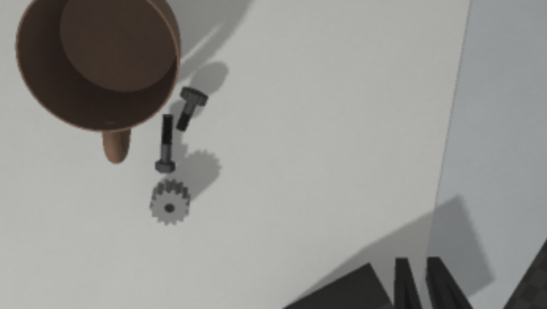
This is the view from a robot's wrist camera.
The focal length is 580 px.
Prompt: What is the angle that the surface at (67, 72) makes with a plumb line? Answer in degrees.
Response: approx. 3°

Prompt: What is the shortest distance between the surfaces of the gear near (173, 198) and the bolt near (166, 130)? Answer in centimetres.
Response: approx. 0.8 centimeters

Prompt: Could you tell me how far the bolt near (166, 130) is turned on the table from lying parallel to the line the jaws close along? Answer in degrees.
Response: approx. 81°

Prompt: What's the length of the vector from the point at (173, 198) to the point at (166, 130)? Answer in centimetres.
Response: approx. 4.9 centimeters

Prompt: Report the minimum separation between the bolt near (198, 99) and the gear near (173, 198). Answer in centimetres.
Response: approx. 4.1 centimeters

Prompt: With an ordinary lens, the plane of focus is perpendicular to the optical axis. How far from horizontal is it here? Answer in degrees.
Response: approx. 20°

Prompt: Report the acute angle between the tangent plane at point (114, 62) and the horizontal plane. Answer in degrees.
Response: approx. 0°

